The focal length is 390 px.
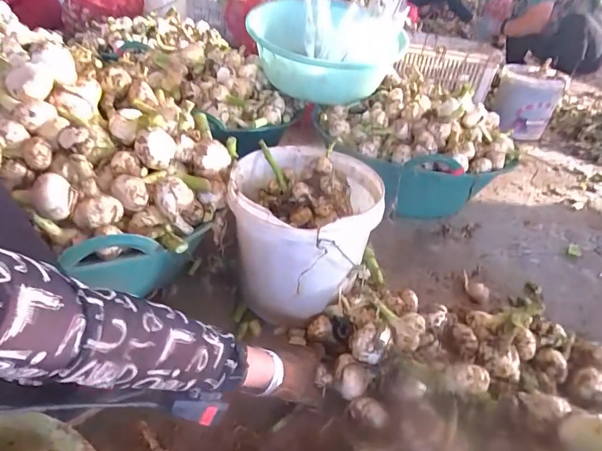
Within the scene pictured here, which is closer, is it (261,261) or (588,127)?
(261,261)

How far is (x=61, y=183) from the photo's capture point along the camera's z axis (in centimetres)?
49.2

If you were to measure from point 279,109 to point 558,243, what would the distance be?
2.551 feet

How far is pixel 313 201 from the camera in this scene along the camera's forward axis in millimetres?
659

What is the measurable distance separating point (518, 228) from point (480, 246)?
0.512 feet

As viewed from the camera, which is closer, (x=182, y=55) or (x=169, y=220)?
(x=169, y=220)

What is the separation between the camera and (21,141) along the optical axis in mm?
498

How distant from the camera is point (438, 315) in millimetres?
610

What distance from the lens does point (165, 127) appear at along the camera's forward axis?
61.6 cm

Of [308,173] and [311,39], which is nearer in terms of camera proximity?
[308,173]

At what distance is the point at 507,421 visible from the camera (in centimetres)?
52.4

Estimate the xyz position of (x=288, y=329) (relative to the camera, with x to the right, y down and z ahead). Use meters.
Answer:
(-0.022, 0.177, 0.668)

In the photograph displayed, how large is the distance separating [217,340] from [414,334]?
0.954 ft

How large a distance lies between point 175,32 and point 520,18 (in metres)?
1.53

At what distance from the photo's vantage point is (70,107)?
22.20 inches

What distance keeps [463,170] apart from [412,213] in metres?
0.18

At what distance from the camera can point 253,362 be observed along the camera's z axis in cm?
47.1

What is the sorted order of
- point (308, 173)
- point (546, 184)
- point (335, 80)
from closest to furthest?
point (308, 173) → point (335, 80) → point (546, 184)

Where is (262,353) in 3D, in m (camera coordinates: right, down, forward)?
(-0.048, 0.160, 0.489)

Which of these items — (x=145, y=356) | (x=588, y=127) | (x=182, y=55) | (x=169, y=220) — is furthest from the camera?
(x=588, y=127)

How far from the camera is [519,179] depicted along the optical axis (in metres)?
1.26

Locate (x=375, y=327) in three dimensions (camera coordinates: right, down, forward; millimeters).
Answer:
(104, 143, 549)

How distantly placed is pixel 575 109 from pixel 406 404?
1.77m
